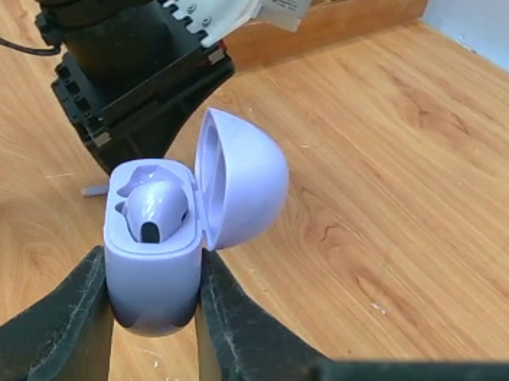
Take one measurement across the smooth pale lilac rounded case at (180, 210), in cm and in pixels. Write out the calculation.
True size: about 4.6 cm
Edges: (109, 295), (253, 125)
Size in the image = sqrt((253 - 109)^2 + (295 - 125)^2) = 223 px
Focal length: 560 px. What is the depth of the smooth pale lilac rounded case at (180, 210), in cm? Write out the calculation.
Depth = focal length * true size / size in the image = 560 * 4.6 / 223 = 11.6 cm
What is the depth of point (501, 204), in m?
0.430
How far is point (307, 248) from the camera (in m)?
0.377
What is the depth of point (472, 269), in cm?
37.5
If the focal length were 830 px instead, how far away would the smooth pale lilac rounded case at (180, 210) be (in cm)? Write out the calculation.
Depth = focal length * true size / size in the image = 830 * 4.6 / 223 = 17.1 cm
